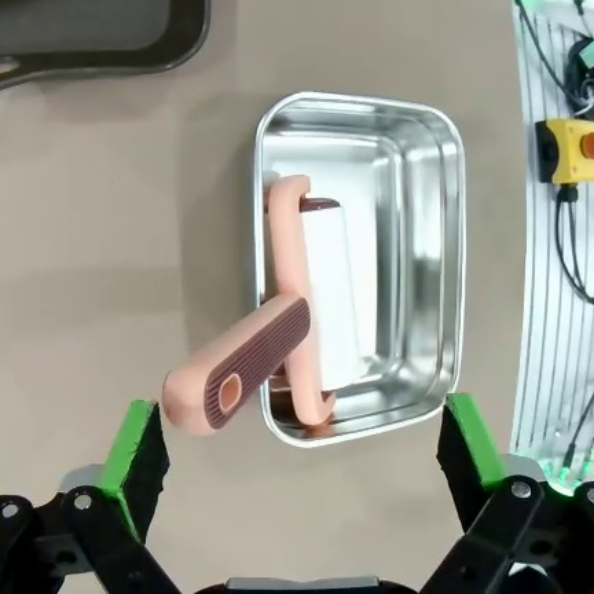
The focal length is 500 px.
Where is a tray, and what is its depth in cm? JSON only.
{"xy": [385, 157], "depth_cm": 31.7}
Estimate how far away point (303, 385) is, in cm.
25.9
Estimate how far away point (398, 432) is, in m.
0.351
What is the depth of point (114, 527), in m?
0.085
